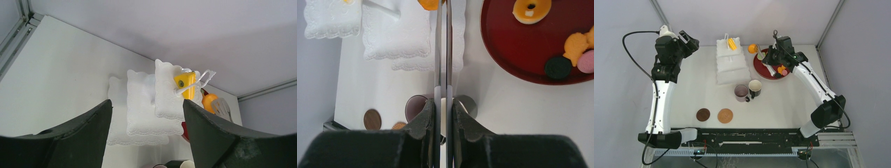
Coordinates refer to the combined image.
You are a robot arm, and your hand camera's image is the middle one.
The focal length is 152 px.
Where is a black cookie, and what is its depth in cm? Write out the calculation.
Position in the image: (558, 67)
Opposite edges: (554, 56), (561, 78)
Apparent size = √((561 − 554)² + (78 − 56)²) = 23 px
Actual size ≈ 4.7 cm
Distance from the camera = focal length × actual size ÷ apparent size = 152 × 4.7 ÷ 23 = 31.1 cm
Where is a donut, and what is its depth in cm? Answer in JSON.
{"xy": [531, 8], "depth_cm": 31.0}
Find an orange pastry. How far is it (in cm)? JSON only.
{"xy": [576, 43], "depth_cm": 28.8}
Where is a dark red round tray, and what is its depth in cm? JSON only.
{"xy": [524, 45], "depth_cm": 34.2}
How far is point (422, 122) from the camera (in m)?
0.087
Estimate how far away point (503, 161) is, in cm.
3.1
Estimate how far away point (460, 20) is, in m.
0.397
